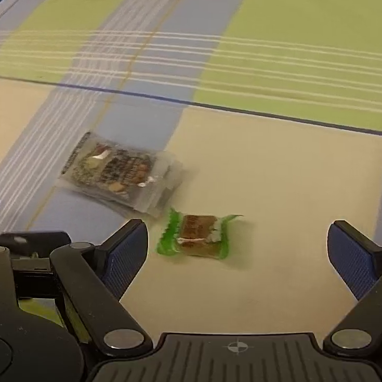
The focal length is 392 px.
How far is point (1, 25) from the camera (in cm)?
46.5
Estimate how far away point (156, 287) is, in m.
0.20
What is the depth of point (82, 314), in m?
0.06
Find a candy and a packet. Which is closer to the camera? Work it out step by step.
Candy: pixel (199, 234), depth ≈ 20.7 cm
Packet: pixel (121, 174), depth ≈ 23.5 cm
Depths: 20.7 < 23.5
Answer: candy
